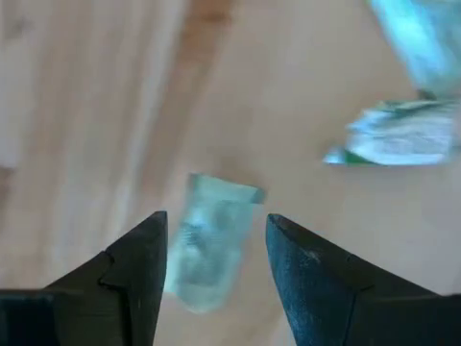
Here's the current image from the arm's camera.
Looking down the gripper's axis, the fingertips are behind the Truvia packet seen at [403, 131] by 2 centimetres.
The gripper's vertical error to the Truvia packet seen at [403, 131], expressed in its own frame, is 3 centimetres up.
The Truvia packet seen at [403, 131] lies to the gripper's right.
